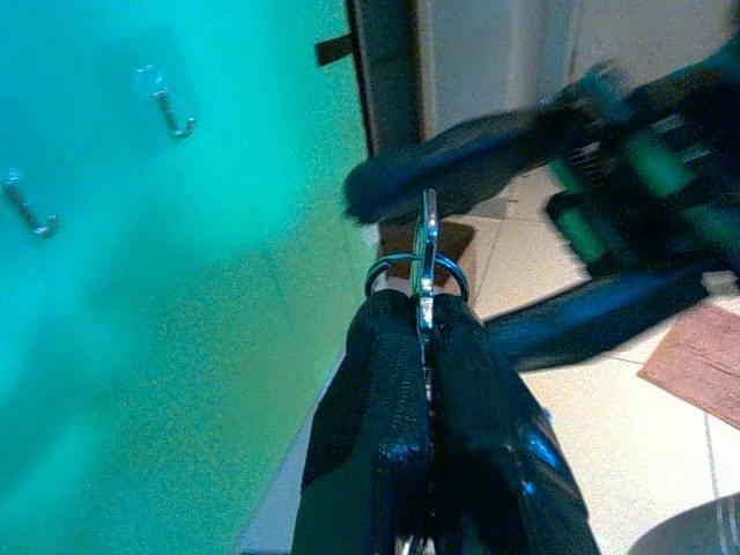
Of the two, point <613, 171> and point <301, 52>, which is closest to the camera?
point <613, 171>
Estimate the distance from the camera to point <134, 171>.
238 mm
Which is the closer of the two, point <386, 187> or point <236, 234>?
point <386, 187>
Which of point <194, 61> and point <542, 156> is the camera farther from?
point <194, 61>
Please give distance of point <236, 234> from point <134, 171>.
95 mm
